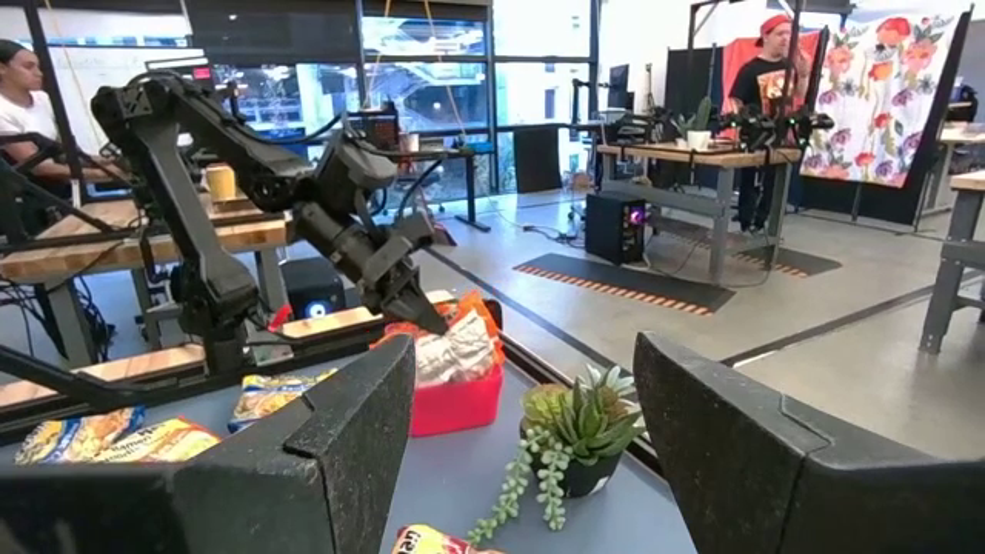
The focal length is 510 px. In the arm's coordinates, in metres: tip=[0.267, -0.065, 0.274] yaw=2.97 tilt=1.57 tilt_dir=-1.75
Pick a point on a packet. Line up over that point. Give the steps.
Packet: at (448, 342)
Spot straight below the gripper: below the image
Gap right in the image ≈ -0.044 m
Gap up in the image ≈ 0.365 m
Image right, in the arm's axes = (cos(yaw), sin(yaw)) = (cos(2.97), sin(2.97)) = (-0.985, 0.171)
Image up, in the arm's axes = (-sin(yaw), cos(yaw)) = (-0.171, -0.985)
Move = gap right × image right + gap up × image up = -0.044 × (-0.985, 0.171) + 0.365 × (-0.171, -0.985) = (-0.019, -0.367) m
Target = tip + move = (0.267, -0.065) + (-0.019, -0.367) = (0.248, -0.432) m
Length of the move = √((-0.019)² + (-0.367)²) = 0.367 m
Lined up before moving (within 0.02 m)? 0.367 ≥ 0.02, so no
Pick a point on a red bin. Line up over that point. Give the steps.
Red bin: at (454, 402)
Spot straight below the gripper: below the image
Gap right in the image ≈ -0.037 m
Gap up in the image ≈ 0.351 m
Image right, in the arm's axes = (cos(yaw), sin(yaw)) = (cos(2.97), sin(2.97)) = (-0.985, 0.171)
Image up, in the arm's axes = (-sin(yaw), cos(yaw)) = (-0.171, -0.985)
Move = gap right × image right + gap up × image up = -0.037 × (-0.985, 0.171) + 0.351 × (-0.171, -0.985) = (-0.024, -0.352) m
Target = tip + move = (0.267, -0.065) + (-0.024, -0.352) = (0.243, -0.417) m
Length of the move = √((-0.024)² + (-0.352)²) = 0.353 m
Lined up before moving (within 0.02 m)? 0.353 ≥ 0.02, so no
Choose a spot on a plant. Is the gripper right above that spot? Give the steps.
Plant: at (573, 431)
Spot straight below the gripper: below the image
Gap right in the image ≈ 0.067 m
Gap up in the image ≈ 0.256 m
Image right, in the arm's axes = (cos(yaw), sin(yaw)) = (cos(2.97), sin(2.97)) = (-0.985, 0.171)
Image up, in the arm's axes = (-sin(yaw), cos(yaw)) = (-0.171, -0.985)
Move = gap right × image right + gap up × image up = 0.067 × (-0.985, 0.171) + 0.256 × (-0.171, -0.985) = (-0.110, -0.241) m
Target = tip + move = (0.267, -0.065) + (-0.110, -0.241) = (0.157, -0.306) m
Length of the move = √((-0.110)² + (-0.241)²) = 0.265 m
Lined up (within 0.02 m)? 0.265 ≥ 0.02, so no
